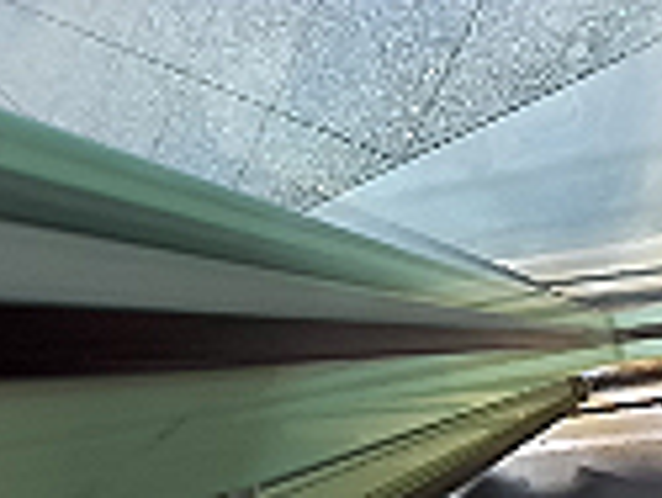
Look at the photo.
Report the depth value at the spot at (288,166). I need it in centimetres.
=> roughly 125.3 centimetres
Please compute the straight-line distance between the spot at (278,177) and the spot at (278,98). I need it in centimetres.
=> roughly 21.0 centimetres
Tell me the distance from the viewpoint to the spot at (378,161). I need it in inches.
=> roughly 44.8 inches
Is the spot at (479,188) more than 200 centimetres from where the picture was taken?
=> no
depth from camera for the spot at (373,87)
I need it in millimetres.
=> roughly 1132 millimetres
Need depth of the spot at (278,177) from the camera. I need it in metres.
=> roughly 1.272 metres
